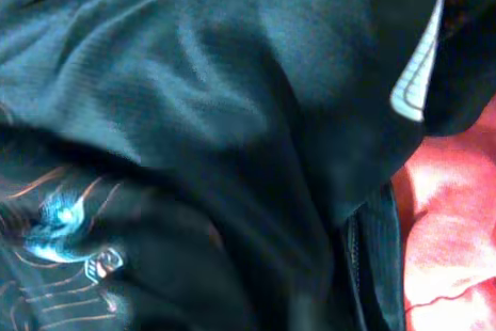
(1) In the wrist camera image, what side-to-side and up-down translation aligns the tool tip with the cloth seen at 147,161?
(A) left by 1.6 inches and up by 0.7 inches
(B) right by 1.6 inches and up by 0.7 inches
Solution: (A) left by 1.6 inches and up by 0.7 inches
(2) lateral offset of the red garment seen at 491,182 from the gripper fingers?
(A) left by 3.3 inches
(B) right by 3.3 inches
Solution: (B) right by 3.3 inches
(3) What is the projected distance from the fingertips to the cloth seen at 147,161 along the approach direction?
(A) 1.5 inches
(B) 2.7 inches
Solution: (B) 2.7 inches
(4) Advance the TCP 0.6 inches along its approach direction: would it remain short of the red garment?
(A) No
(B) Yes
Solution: (B) Yes
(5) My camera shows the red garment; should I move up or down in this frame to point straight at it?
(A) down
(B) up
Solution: (B) up
